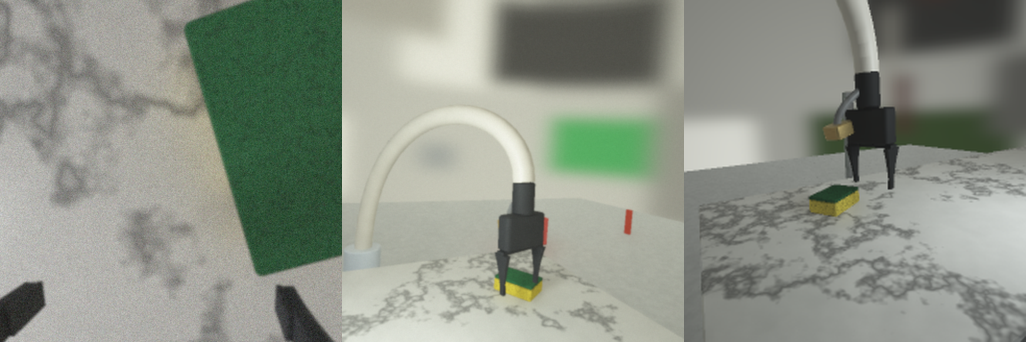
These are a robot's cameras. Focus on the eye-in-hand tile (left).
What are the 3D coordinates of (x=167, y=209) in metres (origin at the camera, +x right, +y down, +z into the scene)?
(-0.001, 0.018, 0.142)

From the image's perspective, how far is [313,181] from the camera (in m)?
0.100

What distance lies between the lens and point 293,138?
0.323 ft

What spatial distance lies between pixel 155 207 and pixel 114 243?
0.027 metres

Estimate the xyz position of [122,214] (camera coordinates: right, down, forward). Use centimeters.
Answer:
(-2.2, 2.1, 14.6)

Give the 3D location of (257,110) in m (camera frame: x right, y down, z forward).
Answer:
(0.029, -0.020, 0.099)

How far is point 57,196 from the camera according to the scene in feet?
0.490

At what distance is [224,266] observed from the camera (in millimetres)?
143

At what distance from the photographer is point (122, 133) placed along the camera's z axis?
14.0 cm

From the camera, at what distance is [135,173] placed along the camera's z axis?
142 millimetres

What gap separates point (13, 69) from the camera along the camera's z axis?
0.143 meters

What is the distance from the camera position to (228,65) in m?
0.098

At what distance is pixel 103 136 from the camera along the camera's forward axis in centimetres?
14.1
